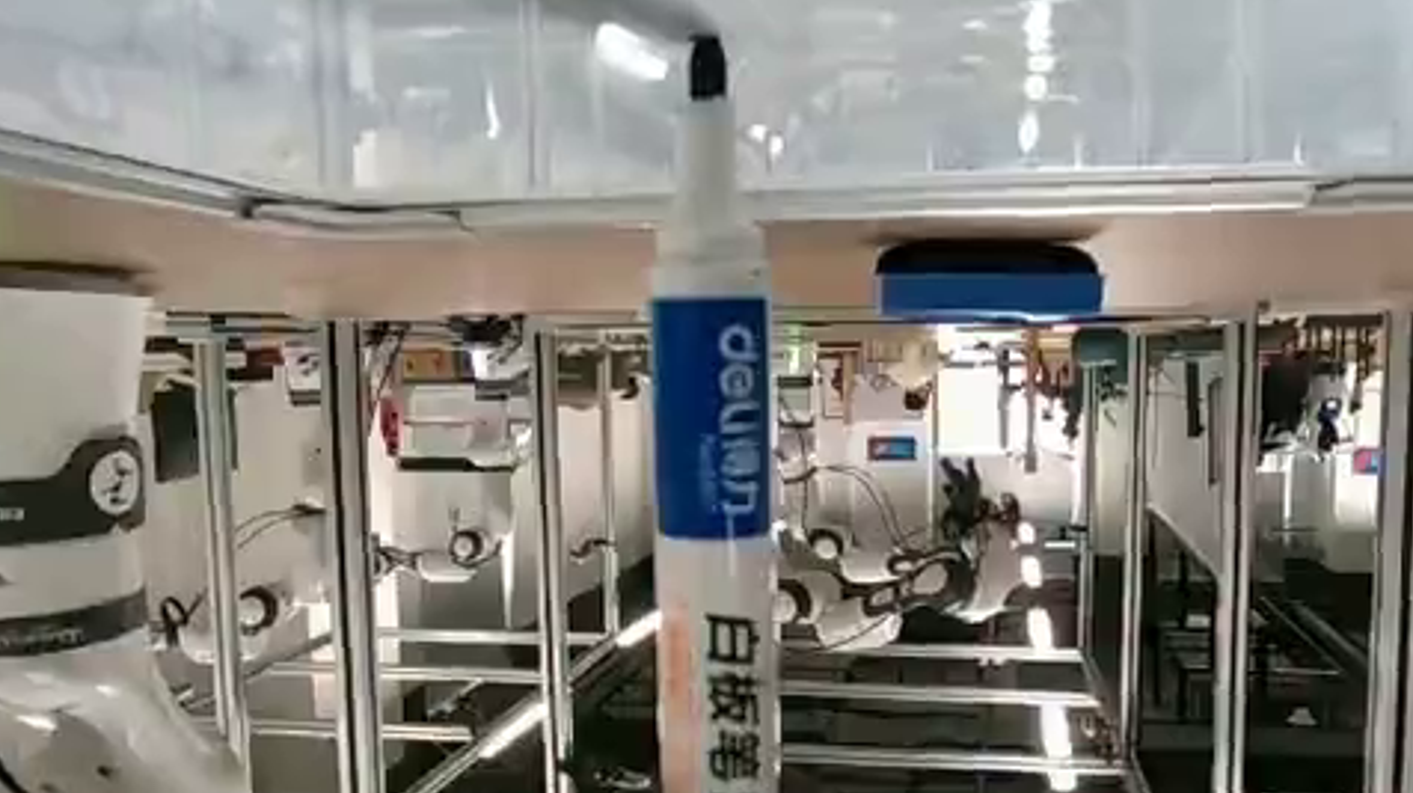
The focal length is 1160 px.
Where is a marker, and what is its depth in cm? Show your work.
Pixel: (707, 277)
Endpoints: (656, 586), (772, 584)
Apparent size = √((772 − 656)² + (586 − 584)²) = 116 px
Real size ≈ 1.3 cm
Depth = focal length × real size / apparent size = 1160 × 1.3 / 116 = 13.0 cm
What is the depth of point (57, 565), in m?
0.637
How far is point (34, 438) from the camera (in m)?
0.626
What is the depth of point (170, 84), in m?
0.163
